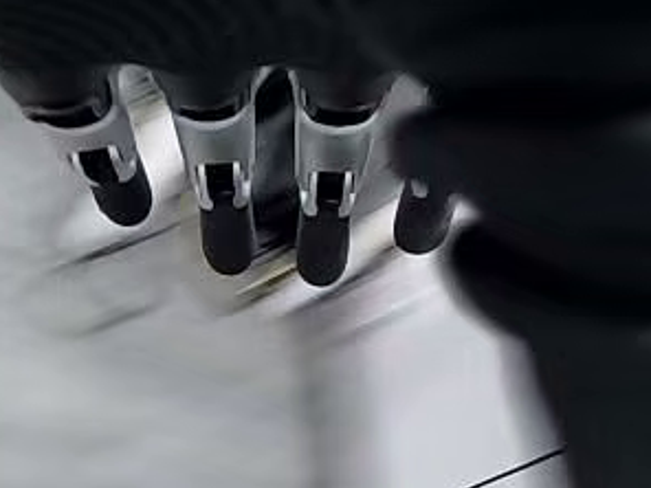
From where the picture was taken, point [403, 473] is about 95.4 cm away.
The estimated depth of point [575, 306] from the camera is 7.9 cm.
The Euclidean distance from point [636, 412] to point [537, 416] measures 1.4 cm.
In camera coordinates, point [572, 163] has a depth of 6.6 cm.
Point [537, 416] lies at roughly 9.2 cm from the camera.
The estimated depth of point [636, 412] from the camera is 8.2 cm.
Point [568, 179] lies at roughly 6.7 cm from the camera.
